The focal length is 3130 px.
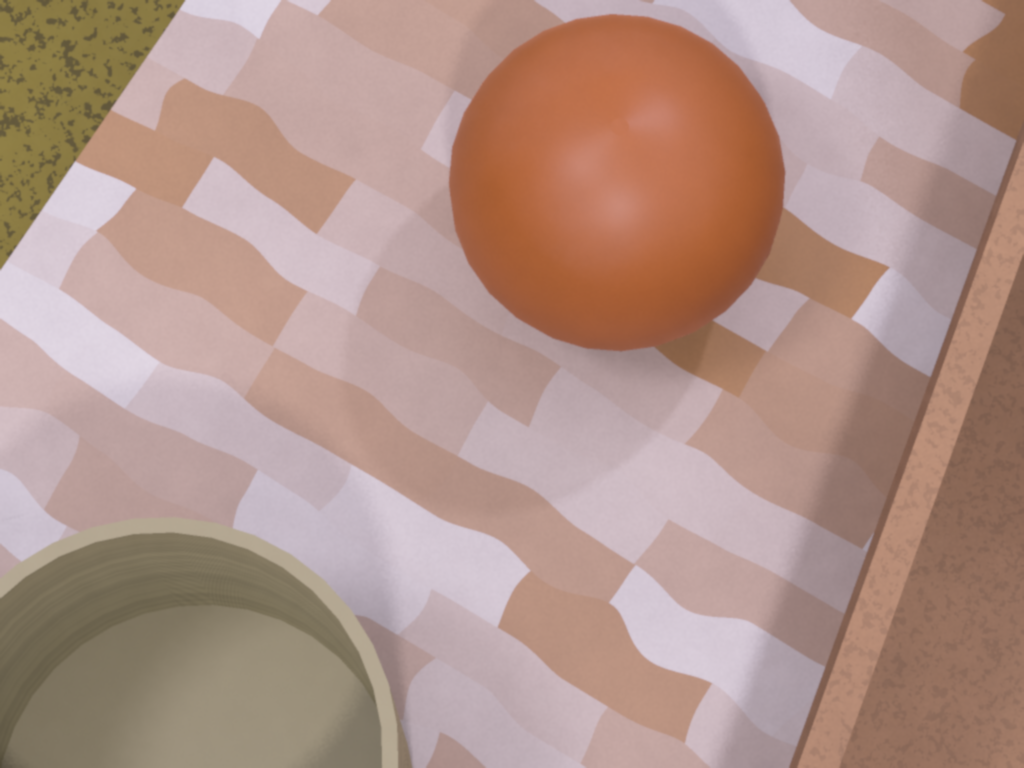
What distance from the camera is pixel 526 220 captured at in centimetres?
63.5

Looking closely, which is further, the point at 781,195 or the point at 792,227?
the point at 792,227

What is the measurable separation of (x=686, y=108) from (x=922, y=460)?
87 millimetres

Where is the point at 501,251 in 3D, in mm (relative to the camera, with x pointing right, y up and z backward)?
(-2, 27, -642)

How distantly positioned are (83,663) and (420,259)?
0.116 meters

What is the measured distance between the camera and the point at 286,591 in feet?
2.058

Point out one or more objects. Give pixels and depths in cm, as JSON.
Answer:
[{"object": "ball", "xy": [617, 182], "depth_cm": 62.8}]

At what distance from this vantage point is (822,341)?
27.18 inches

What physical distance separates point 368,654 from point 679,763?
100 mm

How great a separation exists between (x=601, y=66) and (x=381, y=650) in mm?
136

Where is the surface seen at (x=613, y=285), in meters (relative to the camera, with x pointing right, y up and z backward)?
(0.021, 0.020, -0.636)

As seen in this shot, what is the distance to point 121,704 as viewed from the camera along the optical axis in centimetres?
66.8

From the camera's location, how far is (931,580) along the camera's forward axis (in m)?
0.673

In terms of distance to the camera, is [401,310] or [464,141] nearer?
[464,141]

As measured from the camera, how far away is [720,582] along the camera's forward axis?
2.221 feet

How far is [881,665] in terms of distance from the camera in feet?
2.194

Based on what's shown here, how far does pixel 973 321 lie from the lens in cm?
61.3
